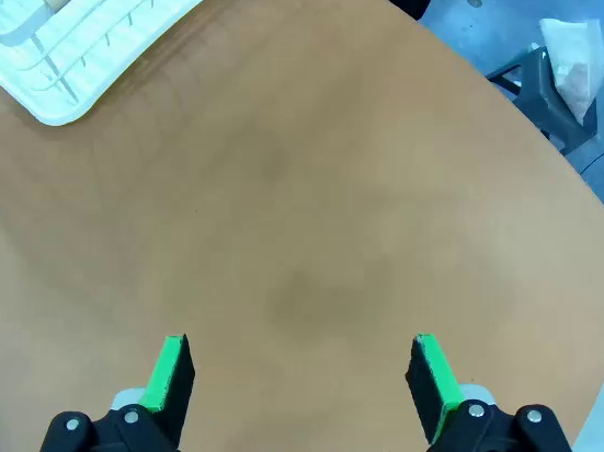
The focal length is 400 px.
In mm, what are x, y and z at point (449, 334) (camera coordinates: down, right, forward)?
(90, 124, 311)

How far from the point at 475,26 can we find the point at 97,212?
1.556 m

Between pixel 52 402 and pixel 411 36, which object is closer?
pixel 52 402

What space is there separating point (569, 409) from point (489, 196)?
242mm

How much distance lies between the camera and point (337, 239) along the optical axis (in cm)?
30.9

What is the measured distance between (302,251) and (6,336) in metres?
0.260

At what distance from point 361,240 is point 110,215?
0.199m

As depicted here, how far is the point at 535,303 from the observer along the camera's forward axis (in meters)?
0.328

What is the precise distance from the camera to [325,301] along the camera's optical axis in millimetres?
301

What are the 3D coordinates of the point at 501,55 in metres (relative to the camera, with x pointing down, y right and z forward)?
(-0.680, 0.776, 1.337)

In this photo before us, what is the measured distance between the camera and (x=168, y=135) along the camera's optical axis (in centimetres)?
30.4

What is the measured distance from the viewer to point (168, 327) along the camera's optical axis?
28.0 centimetres

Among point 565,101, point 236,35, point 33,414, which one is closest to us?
point 33,414

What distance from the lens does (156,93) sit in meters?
0.308

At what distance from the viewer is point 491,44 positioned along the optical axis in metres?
1.337

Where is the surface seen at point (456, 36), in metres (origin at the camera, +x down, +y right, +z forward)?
(-0.721, 0.576, 1.316)

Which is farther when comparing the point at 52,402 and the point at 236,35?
the point at 236,35

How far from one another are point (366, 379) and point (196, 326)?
138mm

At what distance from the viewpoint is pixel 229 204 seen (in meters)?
0.302

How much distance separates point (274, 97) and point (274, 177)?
7.0 centimetres

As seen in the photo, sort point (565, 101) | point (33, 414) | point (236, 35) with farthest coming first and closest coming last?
point (565, 101) > point (236, 35) > point (33, 414)

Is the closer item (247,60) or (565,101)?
(247,60)

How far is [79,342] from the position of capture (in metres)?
0.269
